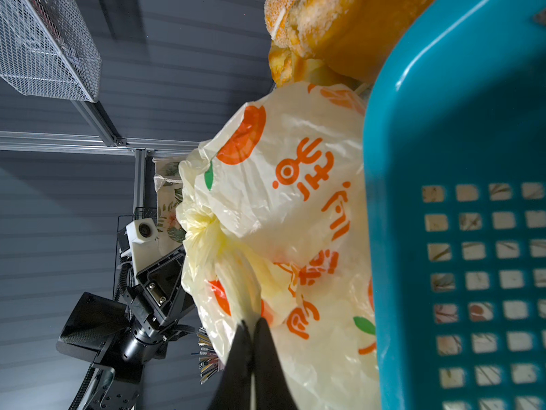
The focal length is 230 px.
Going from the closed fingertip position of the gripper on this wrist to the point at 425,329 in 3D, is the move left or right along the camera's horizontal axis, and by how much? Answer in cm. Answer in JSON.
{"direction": "right", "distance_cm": 6.5}

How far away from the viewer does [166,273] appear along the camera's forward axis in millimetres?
275

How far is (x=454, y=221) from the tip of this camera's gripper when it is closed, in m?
0.090

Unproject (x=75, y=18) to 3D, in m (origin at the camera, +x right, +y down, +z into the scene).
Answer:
(-0.294, -0.261, 0.313)

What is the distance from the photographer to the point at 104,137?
700 mm

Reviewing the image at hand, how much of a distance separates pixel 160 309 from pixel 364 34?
1.014ft

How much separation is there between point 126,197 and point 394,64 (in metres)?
0.882

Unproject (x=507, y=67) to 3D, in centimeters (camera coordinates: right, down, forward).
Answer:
(7.5, -4.1, 7.9)

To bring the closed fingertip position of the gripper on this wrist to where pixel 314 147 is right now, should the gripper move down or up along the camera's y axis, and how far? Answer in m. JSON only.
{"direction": "up", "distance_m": 0.075}

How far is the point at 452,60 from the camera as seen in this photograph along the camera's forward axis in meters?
0.079

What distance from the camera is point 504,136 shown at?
0.316 ft

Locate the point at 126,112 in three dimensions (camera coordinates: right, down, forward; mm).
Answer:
(-432, -254, 636)

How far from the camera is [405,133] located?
9.5 centimetres

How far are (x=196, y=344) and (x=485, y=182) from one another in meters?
0.876

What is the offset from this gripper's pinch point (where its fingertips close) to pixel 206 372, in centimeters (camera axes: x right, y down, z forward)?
(-19.4, 42.8, 59.9)

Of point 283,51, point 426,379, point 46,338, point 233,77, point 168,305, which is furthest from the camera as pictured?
point 46,338

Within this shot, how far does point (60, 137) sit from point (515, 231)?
1.030m

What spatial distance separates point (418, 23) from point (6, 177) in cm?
106.8

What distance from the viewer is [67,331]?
0.883 ft

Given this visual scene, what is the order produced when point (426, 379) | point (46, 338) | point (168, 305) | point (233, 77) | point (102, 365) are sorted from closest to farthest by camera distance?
1. point (426, 379)
2. point (168, 305)
3. point (102, 365)
4. point (233, 77)
5. point (46, 338)

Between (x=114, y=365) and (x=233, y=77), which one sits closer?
(x=114, y=365)

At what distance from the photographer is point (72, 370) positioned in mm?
642

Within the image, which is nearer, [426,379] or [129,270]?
[426,379]

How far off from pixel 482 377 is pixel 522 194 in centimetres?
6.7

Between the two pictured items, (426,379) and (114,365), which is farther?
(114,365)

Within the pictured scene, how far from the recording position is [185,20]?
40.1cm

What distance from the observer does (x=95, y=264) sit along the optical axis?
70.4cm
